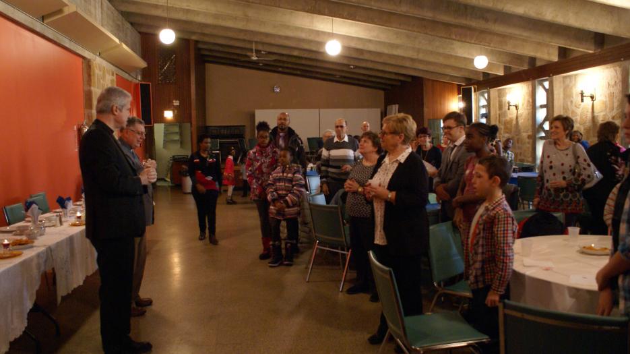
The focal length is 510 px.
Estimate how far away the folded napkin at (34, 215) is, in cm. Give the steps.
Edges: (29, 207), (38, 223)
True size ~ 15.2 cm
Size in pixels = sqrt((38 - 29)**2 + (223 - 207)**2) = 18 px
Depth = focal length * true size / size in pixels = 510 * 15.2 / 18 = 430.7 cm
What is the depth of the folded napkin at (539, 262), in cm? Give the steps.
Edges: (522, 261), (552, 264)
True size ~ 16.5 cm
Size in pixels = sqrt((552 - 522)**2 + (264 - 261)**2) = 30 px
Depth = focal length * true size / size in pixels = 510 * 16.5 / 30 = 280.5 cm
